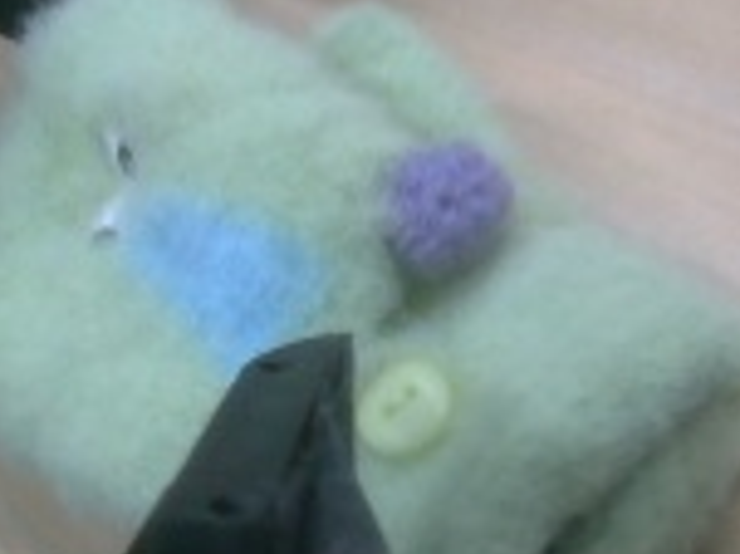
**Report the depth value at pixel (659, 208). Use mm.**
roughly 163 mm

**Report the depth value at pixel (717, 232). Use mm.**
roughly 157 mm

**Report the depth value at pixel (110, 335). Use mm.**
roughly 142 mm

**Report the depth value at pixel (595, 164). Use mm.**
roughly 173 mm

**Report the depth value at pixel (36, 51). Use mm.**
roughly 152 mm

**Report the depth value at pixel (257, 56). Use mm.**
roughly 148 mm

